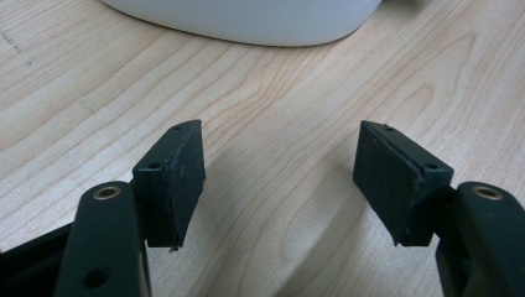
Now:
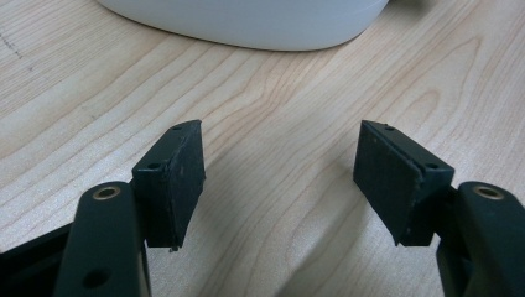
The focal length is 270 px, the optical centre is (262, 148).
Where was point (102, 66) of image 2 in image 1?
[100, 60]
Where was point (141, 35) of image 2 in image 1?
[140, 30]
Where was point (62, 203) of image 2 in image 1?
[61, 194]
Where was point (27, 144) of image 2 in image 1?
[26, 136]
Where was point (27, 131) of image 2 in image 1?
[26, 124]
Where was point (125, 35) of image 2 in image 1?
[124, 30]
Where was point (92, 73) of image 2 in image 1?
[90, 68]
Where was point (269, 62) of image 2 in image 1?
[266, 57]
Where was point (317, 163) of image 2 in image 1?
[313, 156]
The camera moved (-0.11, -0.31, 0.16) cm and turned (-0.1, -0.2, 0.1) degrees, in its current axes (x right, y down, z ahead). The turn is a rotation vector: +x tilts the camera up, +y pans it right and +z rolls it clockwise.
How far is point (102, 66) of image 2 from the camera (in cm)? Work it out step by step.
In image 1: (100, 60)
Lens distortion: small
With the camera's turn undone = (100, 60) rotated by (0.1, 0.2, -0.1) degrees = (101, 60)
Shift in y = 60 − 66 = -6 px, too small to triangulate
Depth by eye ≈ 13.1 cm
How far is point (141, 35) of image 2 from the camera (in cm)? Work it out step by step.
In image 1: (140, 30)
Lens distortion: small
With the camera's turn undone = (140, 30) rotated by (0.1, 0.2, -0.1) degrees = (141, 30)
Shift in y = 30 − 35 = -5 px, too small to triangulate
Depth by eye ≈ 14.0 cm
